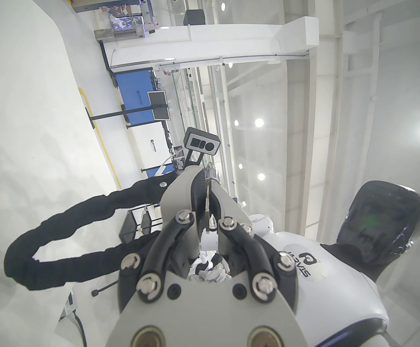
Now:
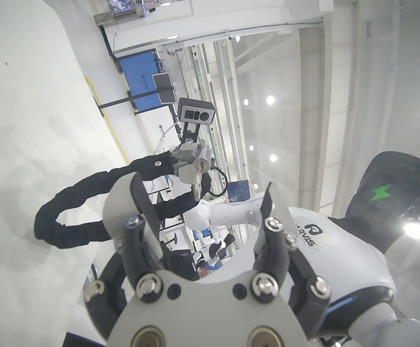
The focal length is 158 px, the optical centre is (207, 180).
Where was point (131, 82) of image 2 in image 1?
[126, 96]
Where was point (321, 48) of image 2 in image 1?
[306, 78]
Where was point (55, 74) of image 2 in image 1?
[49, 87]
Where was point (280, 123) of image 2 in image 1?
[268, 144]
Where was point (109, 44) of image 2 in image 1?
[107, 59]
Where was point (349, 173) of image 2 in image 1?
[333, 194]
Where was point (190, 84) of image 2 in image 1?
[184, 103]
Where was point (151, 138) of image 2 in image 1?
[141, 151]
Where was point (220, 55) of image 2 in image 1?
[213, 79]
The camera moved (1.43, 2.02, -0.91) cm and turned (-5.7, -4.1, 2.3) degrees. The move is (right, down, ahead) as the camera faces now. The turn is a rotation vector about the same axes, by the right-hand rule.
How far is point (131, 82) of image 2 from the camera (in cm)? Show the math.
In image 1: (126, 96)
Lens distortion: small
Without the rotation = (126, 96) rotated by (5.7, 4.1, -2.3) degrees = (132, 81)
Parallax in x = 132 − 131 = 1 px, too small to triangulate
Depth by eye ≈ 388.6 cm
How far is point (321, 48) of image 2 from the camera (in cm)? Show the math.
In image 1: (306, 78)
Lens distortion: too large to triangulate
Depth by eye ≈ 336.3 cm
